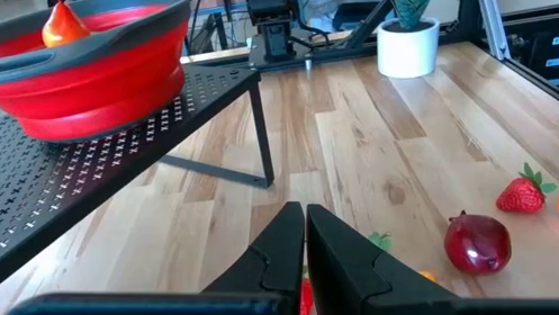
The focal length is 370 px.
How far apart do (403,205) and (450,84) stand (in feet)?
0.961

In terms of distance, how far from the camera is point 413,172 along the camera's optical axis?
1.334 feet

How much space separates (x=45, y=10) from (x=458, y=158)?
464 mm

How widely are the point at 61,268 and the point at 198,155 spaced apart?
0.212 meters

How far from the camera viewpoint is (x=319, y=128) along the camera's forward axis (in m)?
0.515

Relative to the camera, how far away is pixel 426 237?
12.95 inches

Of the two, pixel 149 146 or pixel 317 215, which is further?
pixel 149 146

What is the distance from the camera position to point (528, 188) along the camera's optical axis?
1.065 feet

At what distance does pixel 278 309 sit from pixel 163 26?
0.830ft

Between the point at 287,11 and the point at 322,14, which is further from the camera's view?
the point at 322,14

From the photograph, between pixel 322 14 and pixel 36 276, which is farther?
pixel 322 14

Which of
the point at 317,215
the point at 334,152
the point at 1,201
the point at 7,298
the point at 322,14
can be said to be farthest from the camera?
the point at 322,14

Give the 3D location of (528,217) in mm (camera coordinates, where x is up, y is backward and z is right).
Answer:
(-54, -331, 225)

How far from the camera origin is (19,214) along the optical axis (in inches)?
8.48

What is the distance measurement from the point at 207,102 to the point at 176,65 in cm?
4.0

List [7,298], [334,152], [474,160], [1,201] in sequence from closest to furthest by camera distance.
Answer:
[1,201] → [7,298] → [474,160] → [334,152]

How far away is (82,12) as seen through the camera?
0.361m

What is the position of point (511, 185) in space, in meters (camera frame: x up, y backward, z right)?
(-0.025, -0.338, 0.214)

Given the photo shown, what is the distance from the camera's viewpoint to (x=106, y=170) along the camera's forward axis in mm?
243

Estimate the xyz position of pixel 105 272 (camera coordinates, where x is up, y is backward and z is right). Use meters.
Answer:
(-0.112, -0.347, -0.170)

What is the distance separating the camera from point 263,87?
66.7 centimetres

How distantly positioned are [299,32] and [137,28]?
0.607 m

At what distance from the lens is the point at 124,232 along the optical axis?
1.292 feet
